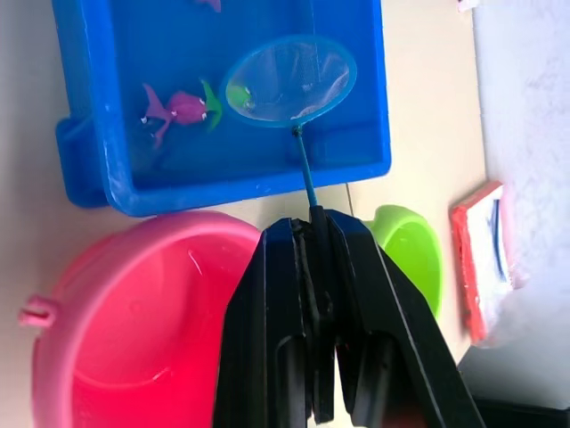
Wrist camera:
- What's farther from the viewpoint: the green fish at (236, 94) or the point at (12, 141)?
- The green fish at (236, 94).
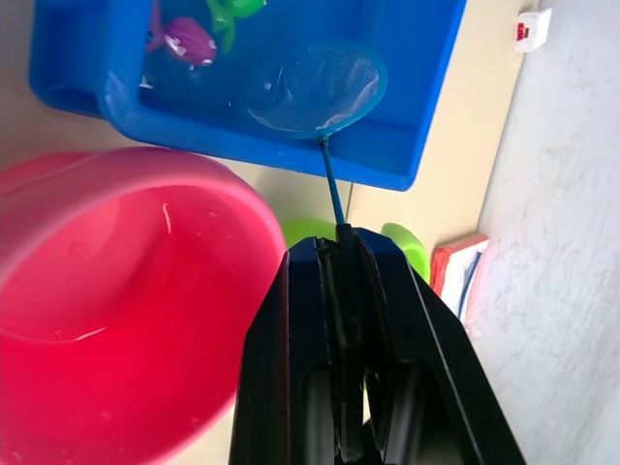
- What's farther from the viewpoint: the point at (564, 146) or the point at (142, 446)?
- The point at (564, 146).
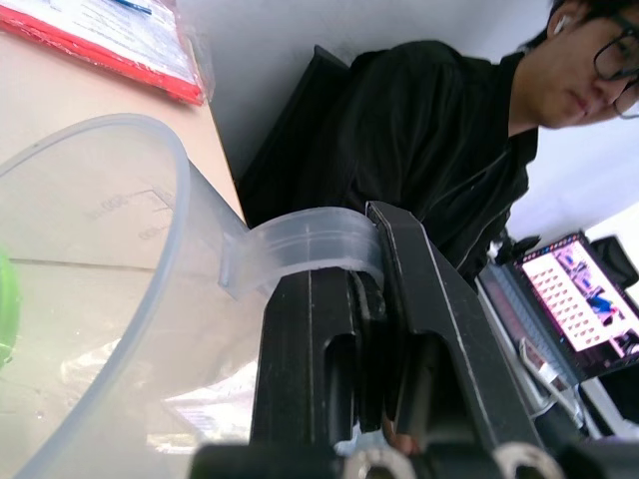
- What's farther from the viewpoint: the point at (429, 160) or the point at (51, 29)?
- The point at (429, 160).
